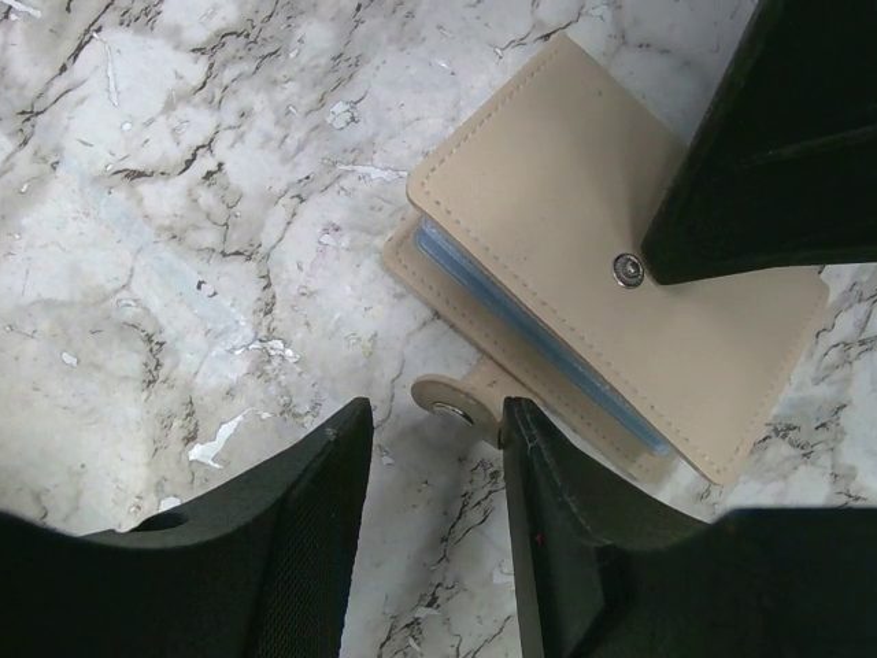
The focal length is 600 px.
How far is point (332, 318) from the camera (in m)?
0.166
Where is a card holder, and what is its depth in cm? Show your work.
Pixel: (539, 188)
Opposite edges: (456, 131), (765, 421)
Size in the image = √((765 − 456)² + (421 − 131)²) = 424 px
True size ≈ 10.4 cm
Distance = focal length × true size ÷ size in the image = 600 × 10.4 ÷ 424 = 14.7 cm
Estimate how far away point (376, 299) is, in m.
0.168
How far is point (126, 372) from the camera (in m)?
0.161
